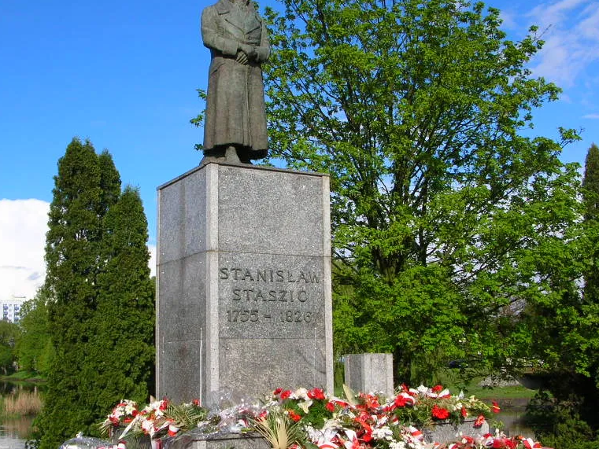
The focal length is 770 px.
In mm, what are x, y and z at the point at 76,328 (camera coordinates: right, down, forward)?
(-6552, 3057, 22434)

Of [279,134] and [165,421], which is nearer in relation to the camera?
[165,421]

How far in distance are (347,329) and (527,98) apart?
21.6 feet

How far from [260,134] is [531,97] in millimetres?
11364

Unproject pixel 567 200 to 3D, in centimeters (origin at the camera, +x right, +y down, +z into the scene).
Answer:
(528, -48, 1546)

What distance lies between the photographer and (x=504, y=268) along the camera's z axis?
14.9 metres

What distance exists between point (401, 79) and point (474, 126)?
1.97 metres

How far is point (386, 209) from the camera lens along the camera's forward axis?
54.4 ft

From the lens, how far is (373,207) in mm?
16440

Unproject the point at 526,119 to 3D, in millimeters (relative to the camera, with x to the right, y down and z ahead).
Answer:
(5019, -2339, 17319)

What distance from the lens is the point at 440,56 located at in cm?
1606

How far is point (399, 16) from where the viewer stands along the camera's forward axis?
55.8 ft

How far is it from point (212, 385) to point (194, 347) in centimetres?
44

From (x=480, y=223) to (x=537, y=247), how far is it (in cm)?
117

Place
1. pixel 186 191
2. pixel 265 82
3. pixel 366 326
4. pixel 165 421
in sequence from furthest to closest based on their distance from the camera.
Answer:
pixel 265 82, pixel 366 326, pixel 186 191, pixel 165 421

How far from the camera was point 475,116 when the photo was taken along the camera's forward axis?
16.8 m

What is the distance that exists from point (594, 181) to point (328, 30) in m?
8.61

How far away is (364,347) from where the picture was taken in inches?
629

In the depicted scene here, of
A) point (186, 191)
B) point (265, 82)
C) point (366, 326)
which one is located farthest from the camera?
point (265, 82)

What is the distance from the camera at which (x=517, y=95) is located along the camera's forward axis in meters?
16.6

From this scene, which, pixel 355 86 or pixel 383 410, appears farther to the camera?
pixel 355 86

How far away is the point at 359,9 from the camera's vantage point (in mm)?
16719

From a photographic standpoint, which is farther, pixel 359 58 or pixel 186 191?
pixel 359 58
